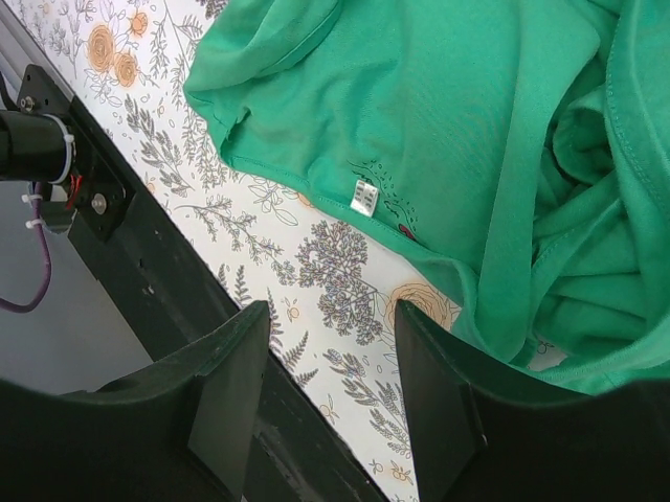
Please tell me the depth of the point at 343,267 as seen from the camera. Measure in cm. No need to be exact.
~27 centimetres
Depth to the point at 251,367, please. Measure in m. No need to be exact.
~0.12 metres
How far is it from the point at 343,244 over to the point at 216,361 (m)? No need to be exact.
~0.18 metres
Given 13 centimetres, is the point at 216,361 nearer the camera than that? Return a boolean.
True
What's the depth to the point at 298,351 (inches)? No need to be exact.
~12 inches
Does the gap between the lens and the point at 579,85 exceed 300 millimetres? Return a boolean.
False
